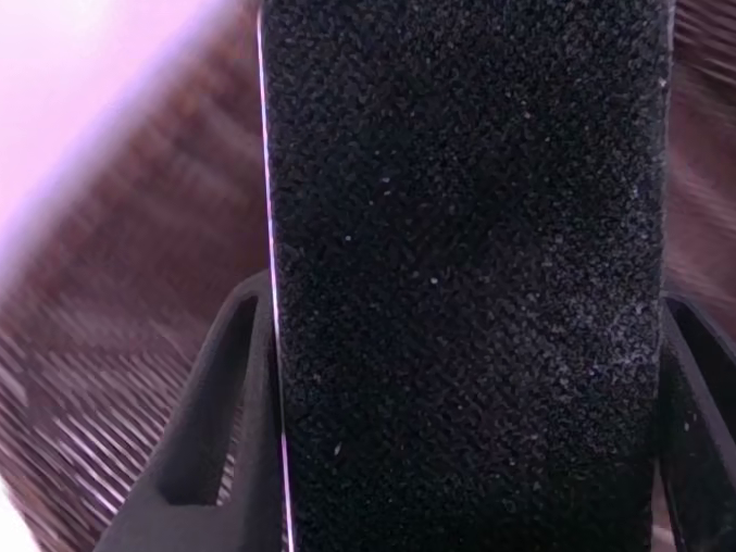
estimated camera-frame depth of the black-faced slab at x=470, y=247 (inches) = 3.8
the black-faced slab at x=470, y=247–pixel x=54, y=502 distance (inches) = 8.1
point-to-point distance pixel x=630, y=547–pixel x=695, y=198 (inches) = 6.8
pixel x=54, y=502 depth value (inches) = 9.5
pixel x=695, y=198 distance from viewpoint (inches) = 9.5
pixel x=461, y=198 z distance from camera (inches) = 3.7
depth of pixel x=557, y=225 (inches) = 3.7
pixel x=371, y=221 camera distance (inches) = 3.8
